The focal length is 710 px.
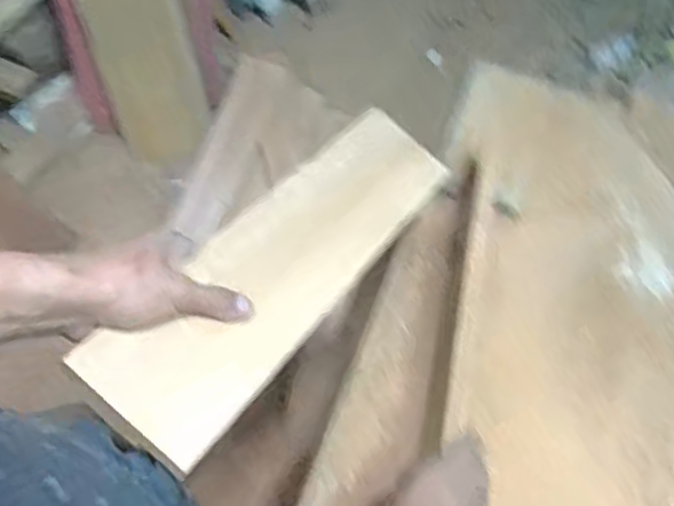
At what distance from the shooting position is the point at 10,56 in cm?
147.7

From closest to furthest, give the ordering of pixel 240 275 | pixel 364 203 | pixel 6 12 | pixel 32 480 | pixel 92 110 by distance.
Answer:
pixel 32 480
pixel 240 275
pixel 364 203
pixel 6 12
pixel 92 110

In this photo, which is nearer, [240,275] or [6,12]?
[240,275]

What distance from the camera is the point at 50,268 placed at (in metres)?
0.460

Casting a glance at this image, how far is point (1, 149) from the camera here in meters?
1.573

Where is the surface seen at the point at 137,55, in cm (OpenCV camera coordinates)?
(-45.1, -44.9, 164.9)

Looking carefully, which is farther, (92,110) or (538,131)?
(92,110)

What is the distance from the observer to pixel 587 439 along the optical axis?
2.555 feet

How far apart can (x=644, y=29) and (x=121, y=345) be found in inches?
60.99

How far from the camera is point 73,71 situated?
5.293 feet

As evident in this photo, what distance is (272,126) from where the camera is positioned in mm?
1560

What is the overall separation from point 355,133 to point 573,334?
35.1cm

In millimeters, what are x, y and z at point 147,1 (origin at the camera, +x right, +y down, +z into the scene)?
(-416, -551, 1591)

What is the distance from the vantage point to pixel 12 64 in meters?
1.485

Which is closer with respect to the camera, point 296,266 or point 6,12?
point 296,266

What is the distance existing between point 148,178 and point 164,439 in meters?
1.394

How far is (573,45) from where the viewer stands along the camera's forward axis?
169.7 centimetres

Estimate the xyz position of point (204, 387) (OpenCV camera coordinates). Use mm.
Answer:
(-92, 93, 502)

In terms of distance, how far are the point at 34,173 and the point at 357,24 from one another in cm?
82.4

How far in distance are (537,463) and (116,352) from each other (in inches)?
19.77

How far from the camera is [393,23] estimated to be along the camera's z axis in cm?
175.2

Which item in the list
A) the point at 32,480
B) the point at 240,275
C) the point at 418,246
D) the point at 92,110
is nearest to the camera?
the point at 32,480

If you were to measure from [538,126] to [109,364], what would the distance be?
0.630 m
